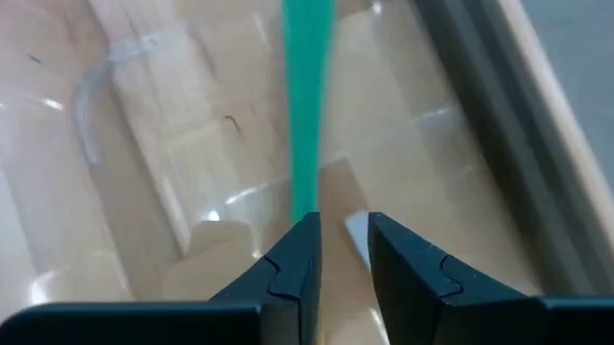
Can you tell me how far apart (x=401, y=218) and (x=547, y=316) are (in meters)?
0.103

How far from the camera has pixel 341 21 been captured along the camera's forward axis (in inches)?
5.62

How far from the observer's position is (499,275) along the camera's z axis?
134mm

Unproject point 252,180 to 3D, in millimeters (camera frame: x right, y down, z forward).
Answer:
(-22, 3, 140)

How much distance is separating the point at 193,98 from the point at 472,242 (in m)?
0.127

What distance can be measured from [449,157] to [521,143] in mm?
26

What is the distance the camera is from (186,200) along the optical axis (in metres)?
0.140

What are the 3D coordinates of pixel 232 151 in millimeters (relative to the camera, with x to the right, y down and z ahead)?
(-30, -9, 141)

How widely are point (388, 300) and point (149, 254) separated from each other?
3.83 inches

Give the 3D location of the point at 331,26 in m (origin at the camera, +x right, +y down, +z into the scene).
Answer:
(0.010, -0.060, 0.142)

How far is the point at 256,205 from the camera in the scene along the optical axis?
5.47 inches

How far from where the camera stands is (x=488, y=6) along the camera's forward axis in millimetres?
127

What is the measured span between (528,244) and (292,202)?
0.302 ft

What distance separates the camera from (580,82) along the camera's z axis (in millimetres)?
134

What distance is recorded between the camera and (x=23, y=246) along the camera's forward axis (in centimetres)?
13.8

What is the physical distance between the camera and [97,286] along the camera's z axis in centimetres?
13.7

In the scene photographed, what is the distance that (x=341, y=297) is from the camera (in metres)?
0.134

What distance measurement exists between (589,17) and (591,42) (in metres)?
0.012
